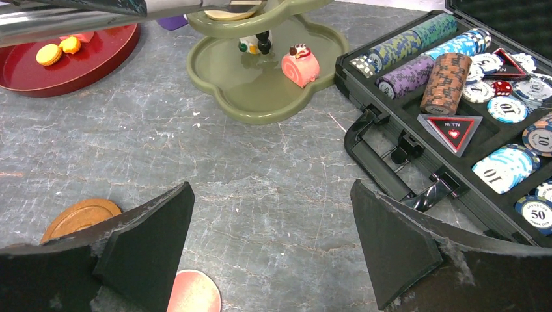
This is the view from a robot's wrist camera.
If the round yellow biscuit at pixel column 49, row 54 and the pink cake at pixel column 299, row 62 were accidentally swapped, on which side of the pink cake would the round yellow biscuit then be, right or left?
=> right
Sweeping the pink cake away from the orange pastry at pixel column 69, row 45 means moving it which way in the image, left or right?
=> right
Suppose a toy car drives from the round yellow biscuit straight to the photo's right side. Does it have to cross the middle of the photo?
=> yes
